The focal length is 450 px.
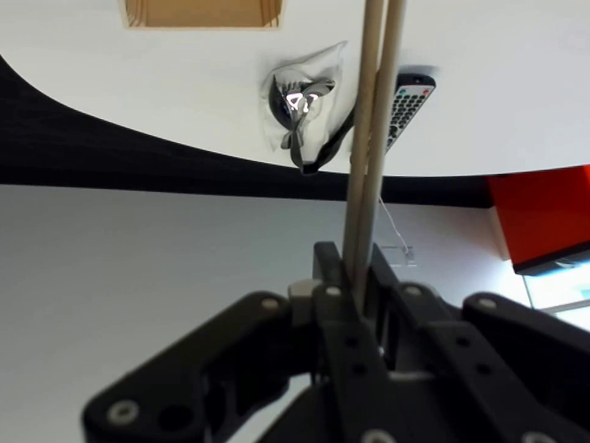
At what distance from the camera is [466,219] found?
3.209m

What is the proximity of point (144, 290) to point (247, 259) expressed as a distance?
582mm

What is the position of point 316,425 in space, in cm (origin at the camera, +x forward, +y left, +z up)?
(8.4, -0.4, -3.8)

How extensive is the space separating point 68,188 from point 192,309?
0.833 meters

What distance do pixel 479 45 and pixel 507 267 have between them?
114.04 inches

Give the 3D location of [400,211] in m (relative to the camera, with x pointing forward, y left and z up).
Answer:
(3.074, -0.698, 0.064)

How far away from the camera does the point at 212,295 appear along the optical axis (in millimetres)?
2222

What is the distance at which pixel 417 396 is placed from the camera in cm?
9.2

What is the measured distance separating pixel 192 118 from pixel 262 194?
206.8cm

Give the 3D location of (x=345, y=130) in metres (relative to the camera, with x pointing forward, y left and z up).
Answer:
(0.630, -0.068, 0.125)

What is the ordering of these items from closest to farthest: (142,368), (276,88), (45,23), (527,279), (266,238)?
1. (142,368)
2. (45,23)
3. (276,88)
4. (266,238)
5. (527,279)

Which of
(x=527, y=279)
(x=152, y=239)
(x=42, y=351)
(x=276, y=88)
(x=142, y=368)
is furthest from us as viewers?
(x=527, y=279)

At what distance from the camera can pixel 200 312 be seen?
2.157m

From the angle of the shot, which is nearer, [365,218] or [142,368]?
[142,368]

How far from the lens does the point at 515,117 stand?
0.709m

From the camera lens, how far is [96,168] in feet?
7.026

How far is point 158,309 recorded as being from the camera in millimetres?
2047

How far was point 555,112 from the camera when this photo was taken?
2.339ft

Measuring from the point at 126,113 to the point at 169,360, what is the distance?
0.528 metres

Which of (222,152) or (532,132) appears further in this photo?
(532,132)

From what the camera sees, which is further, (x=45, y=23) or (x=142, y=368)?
(x=45, y=23)

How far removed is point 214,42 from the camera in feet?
1.538

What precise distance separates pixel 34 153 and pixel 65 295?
0.647 metres
